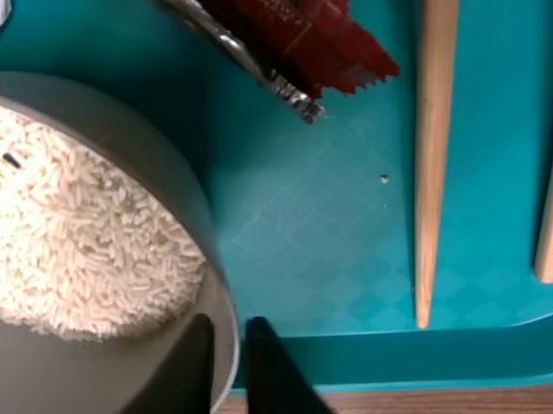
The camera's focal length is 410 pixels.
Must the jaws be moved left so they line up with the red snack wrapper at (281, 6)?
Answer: no
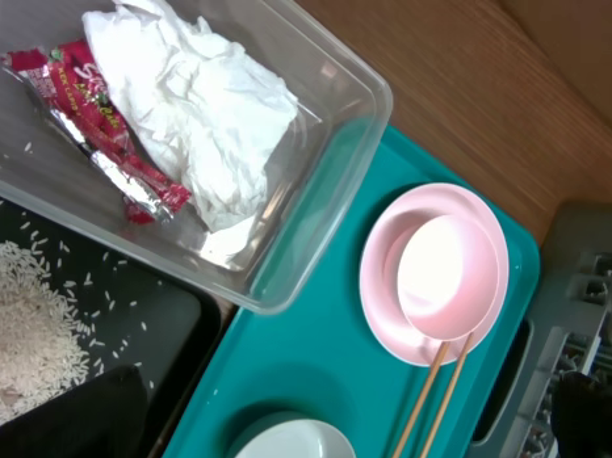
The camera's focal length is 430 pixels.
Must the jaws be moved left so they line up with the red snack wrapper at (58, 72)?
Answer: yes
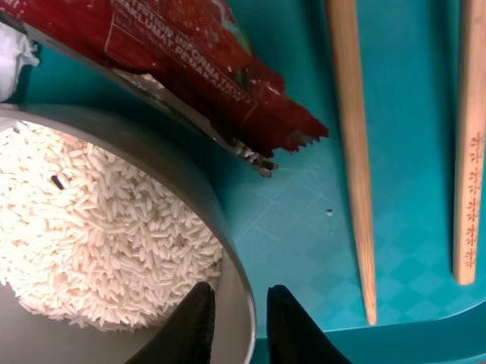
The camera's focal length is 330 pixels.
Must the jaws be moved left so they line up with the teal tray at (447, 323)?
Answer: no
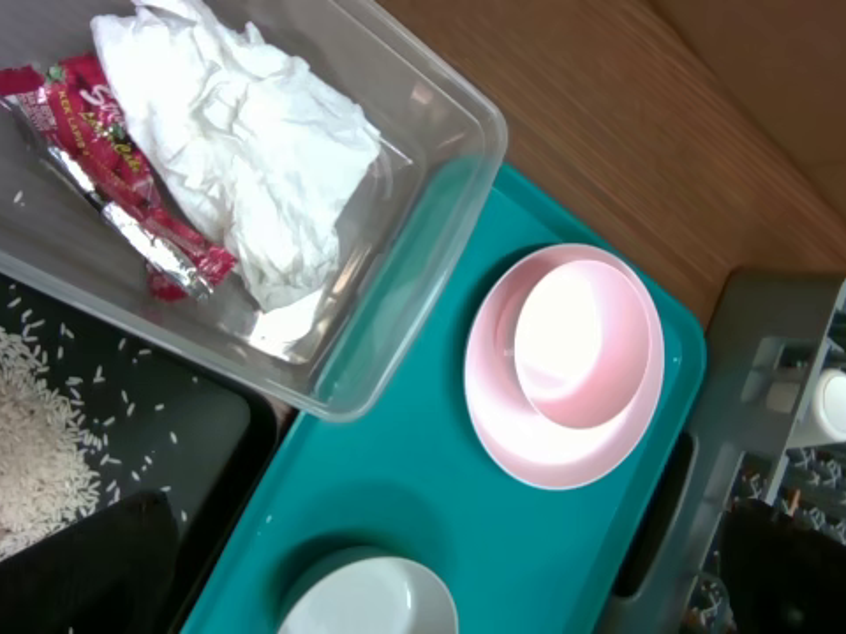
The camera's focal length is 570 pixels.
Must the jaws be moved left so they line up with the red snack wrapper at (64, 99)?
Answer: yes
